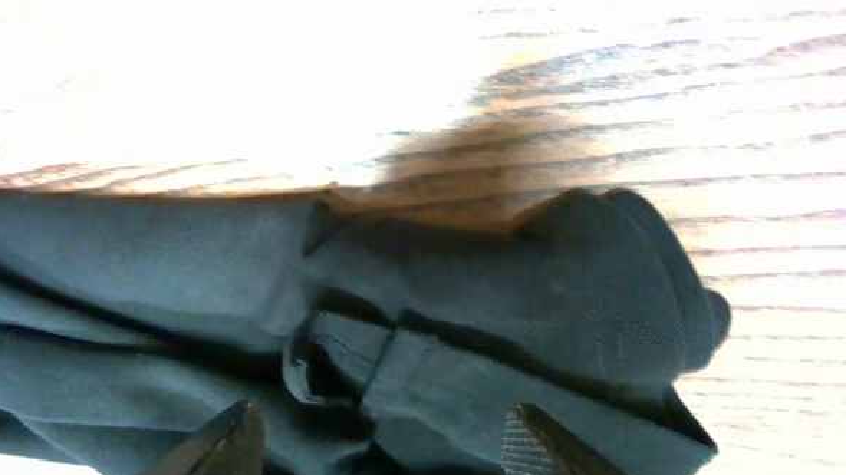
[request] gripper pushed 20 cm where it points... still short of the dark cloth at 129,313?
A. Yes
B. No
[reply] B
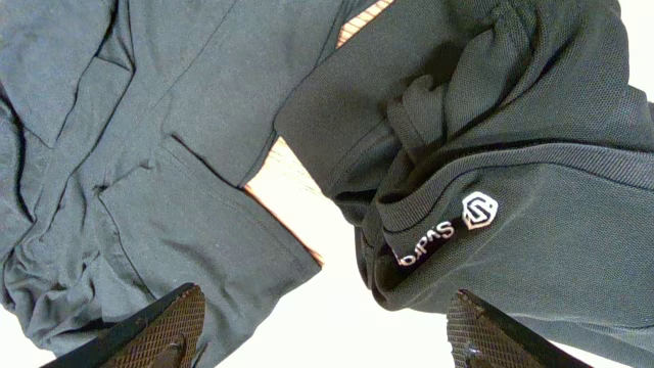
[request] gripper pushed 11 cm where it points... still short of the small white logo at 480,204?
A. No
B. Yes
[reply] A
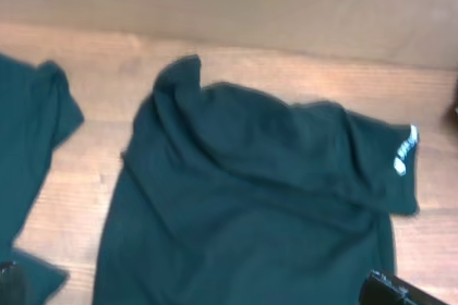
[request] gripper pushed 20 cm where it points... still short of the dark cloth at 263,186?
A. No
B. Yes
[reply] B
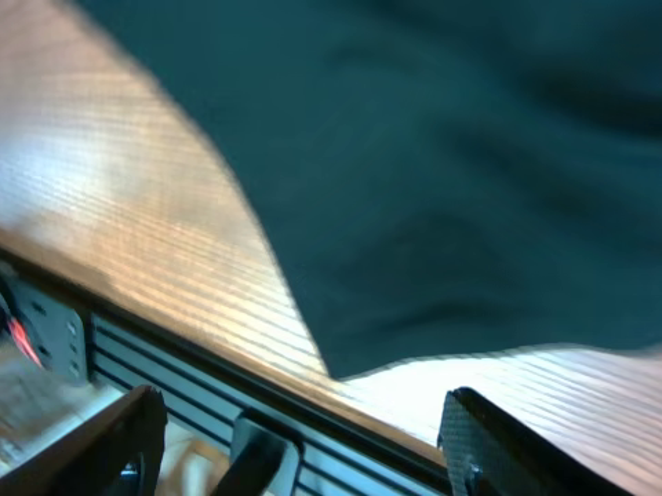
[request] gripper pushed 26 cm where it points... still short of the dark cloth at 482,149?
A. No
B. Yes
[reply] A
